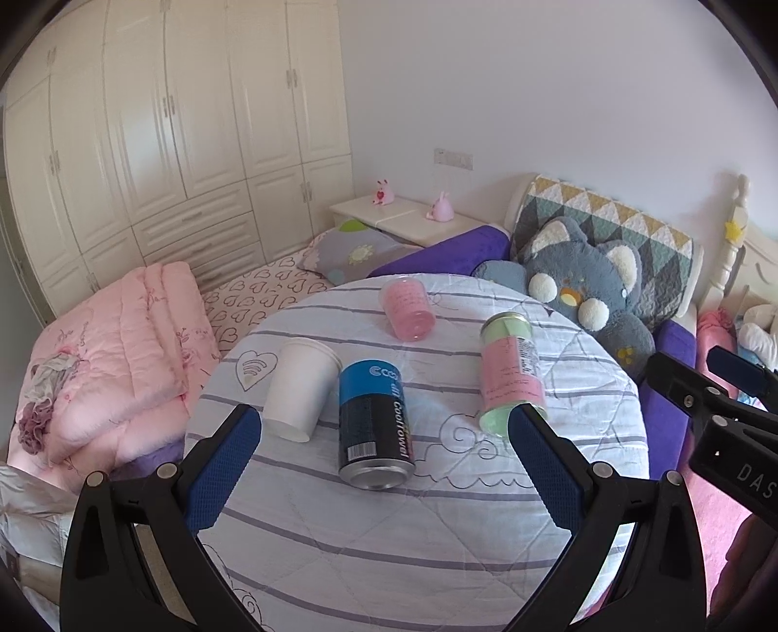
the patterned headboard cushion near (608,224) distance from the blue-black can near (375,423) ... 37.9 in
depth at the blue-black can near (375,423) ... 9.2 in
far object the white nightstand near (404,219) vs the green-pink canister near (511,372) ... the white nightstand
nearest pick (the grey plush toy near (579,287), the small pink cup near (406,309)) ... the small pink cup
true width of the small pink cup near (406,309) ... 2.2 in
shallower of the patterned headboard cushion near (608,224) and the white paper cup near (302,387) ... the white paper cup
